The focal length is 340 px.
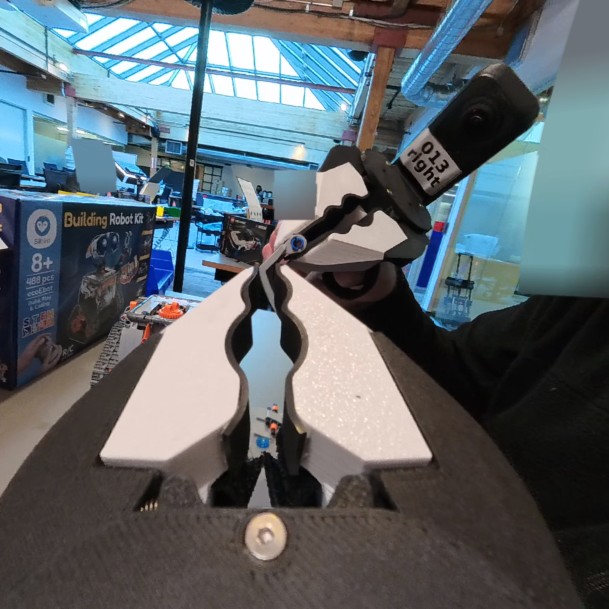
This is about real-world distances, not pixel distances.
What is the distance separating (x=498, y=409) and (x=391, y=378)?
1.097 feet

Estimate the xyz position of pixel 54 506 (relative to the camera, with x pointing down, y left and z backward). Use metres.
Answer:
(0.034, 0.042, -0.052)

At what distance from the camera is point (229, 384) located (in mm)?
77

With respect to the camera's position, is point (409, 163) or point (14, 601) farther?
point (409, 163)

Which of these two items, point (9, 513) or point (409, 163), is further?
point (409, 163)

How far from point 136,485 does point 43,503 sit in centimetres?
1.5

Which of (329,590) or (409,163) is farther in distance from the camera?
(409,163)

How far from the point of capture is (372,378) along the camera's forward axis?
0.083 m

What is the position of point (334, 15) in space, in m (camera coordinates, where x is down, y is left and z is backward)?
(-3.124, -0.299, -3.696)

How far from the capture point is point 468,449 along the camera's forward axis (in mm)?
69

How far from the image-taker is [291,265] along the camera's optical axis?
0.156 metres

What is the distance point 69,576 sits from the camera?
42mm

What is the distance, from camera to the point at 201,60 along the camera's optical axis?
148.0 cm

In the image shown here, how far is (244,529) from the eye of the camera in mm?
50

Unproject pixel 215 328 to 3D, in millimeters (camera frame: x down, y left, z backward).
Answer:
(7, 26, -94)

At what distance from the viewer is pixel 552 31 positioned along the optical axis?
3.091 metres

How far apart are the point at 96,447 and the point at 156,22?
17.645ft

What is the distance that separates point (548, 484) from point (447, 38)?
377.2 cm

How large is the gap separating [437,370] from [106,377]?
398 millimetres

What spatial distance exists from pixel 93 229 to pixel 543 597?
52.5 cm

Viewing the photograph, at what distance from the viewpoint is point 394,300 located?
1.149 ft
